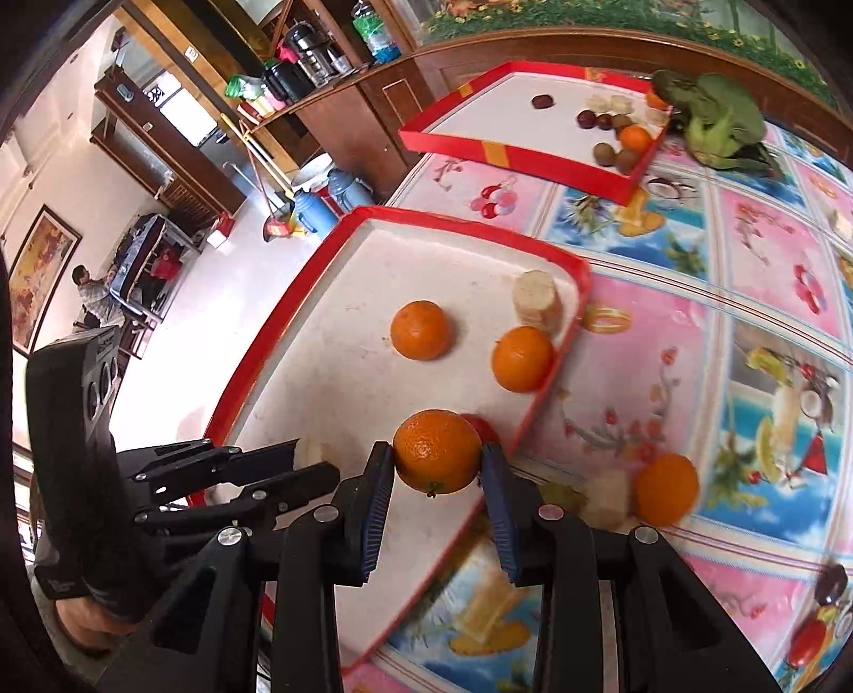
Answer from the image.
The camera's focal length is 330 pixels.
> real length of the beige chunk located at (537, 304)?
Around 3.5 centimetres, longest side.
